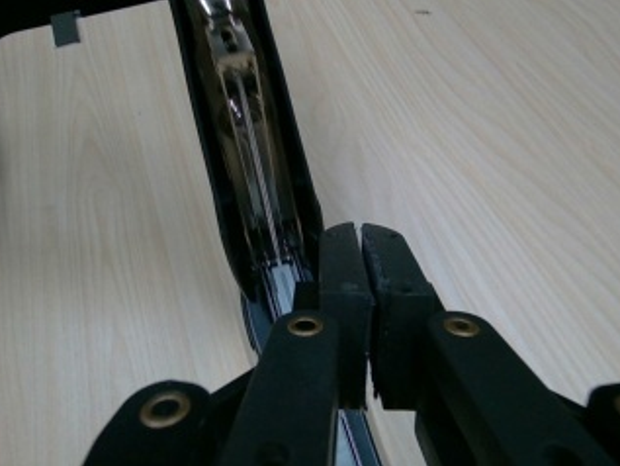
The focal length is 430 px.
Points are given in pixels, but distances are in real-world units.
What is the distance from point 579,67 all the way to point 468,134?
0.432ft

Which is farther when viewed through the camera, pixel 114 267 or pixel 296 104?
pixel 296 104

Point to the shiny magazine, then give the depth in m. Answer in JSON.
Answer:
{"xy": [243, 183], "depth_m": 0.177}

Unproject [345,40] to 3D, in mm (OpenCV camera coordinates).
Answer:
(32, -171, 375)

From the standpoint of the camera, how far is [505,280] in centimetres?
26.2

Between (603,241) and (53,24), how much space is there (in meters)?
0.485

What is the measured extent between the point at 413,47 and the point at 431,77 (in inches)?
1.52

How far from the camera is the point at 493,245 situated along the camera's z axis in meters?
0.274

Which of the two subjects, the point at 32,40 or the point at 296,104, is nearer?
the point at 296,104

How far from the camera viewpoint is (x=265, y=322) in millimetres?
218

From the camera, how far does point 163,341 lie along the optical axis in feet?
0.815

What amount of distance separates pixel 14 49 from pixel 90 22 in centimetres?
6.8

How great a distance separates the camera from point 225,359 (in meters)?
0.242

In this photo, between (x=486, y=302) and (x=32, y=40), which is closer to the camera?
(x=486, y=302)

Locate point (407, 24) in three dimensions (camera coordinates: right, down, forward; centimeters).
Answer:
(9.0, -19.0, 38.4)

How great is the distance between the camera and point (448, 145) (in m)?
0.315

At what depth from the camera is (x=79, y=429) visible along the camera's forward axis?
22.7cm

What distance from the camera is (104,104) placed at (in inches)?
13.47
